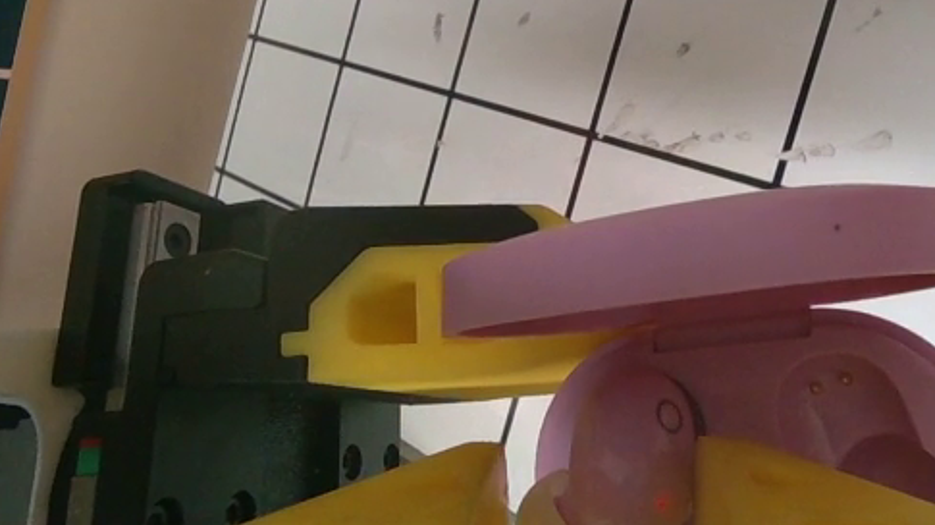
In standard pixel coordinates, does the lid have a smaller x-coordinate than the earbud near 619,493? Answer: no
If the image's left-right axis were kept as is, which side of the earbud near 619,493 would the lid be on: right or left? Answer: right
